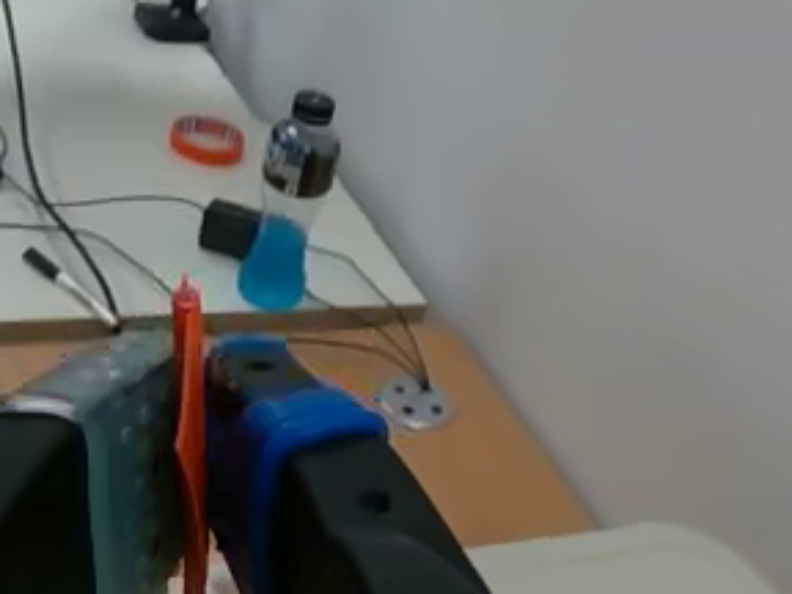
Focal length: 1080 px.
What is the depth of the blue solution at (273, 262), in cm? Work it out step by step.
Actual size ≈ 9.5 cm
Endpoints: (273, 215), (273, 309)
Size in pixels = 309 − 215 = 94 px
Depth = focal length × actual size / size in pixels = 1080 × 9.5 / 94 = 109.1 cm
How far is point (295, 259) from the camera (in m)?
1.078
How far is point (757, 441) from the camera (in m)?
0.780
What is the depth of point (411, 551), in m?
0.081
